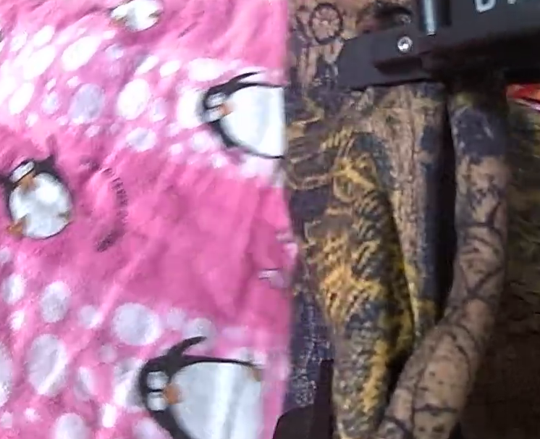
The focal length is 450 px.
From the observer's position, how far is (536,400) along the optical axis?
165 mm

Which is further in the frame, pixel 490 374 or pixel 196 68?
pixel 196 68

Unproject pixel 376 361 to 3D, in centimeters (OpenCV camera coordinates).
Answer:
(2.1, 2.9, 8.4)

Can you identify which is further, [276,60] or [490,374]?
[276,60]

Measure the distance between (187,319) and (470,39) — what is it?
149mm

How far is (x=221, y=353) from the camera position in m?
0.173

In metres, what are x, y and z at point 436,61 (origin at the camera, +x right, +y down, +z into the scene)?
(0.030, -0.031, 0.076)

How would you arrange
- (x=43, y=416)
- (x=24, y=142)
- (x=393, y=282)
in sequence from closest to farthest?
(x=393, y=282) < (x=43, y=416) < (x=24, y=142)

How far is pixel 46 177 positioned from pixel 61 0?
138mm

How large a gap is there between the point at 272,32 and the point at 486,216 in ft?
0.702

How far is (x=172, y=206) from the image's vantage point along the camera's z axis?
0.203 m

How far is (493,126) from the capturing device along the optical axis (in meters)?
0.080

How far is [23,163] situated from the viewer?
189 mm

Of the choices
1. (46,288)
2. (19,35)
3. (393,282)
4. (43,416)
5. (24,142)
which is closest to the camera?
(393,282)

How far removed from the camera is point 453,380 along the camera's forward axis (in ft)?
0.234

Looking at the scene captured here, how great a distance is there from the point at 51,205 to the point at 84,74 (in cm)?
7.6

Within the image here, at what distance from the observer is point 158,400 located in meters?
0.155

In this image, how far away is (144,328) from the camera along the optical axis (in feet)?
0.553

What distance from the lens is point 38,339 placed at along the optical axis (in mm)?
150

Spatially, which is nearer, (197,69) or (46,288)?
(46,288)

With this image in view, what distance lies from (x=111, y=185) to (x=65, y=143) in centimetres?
3.5

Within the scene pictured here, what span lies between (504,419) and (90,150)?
22.9 cm

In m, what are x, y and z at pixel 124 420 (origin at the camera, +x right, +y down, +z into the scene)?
(-0.057, 0.071, 0.147)
